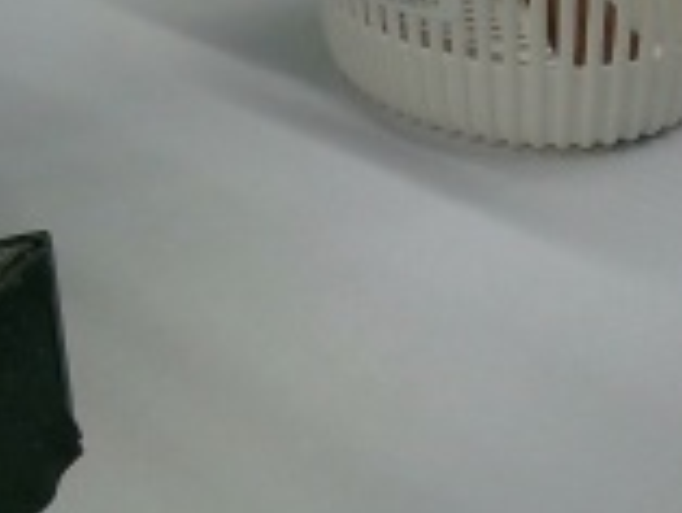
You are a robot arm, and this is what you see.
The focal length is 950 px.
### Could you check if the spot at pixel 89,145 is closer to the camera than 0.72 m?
yes

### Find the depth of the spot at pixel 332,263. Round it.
0.26 m

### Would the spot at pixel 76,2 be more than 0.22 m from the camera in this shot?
yes

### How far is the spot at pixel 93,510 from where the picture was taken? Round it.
0.20 m

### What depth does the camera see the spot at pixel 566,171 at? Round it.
0.28 m

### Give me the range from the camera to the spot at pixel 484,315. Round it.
0.23 m

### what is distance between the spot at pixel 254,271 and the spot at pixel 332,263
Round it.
0.02 m

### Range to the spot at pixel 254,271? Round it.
0.26 m

